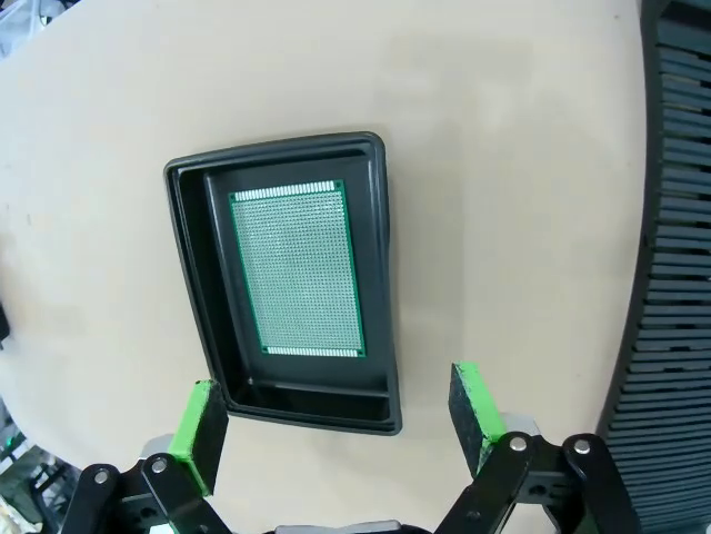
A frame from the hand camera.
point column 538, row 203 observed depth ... 21.0 centimeters.
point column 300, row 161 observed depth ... 23.4 centimeters.
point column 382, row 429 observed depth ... 25.6 centimeters.
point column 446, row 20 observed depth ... 18.7 centimeters.
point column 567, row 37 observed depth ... 17.3 centimeters.
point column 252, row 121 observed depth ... 23.4 centimeters.
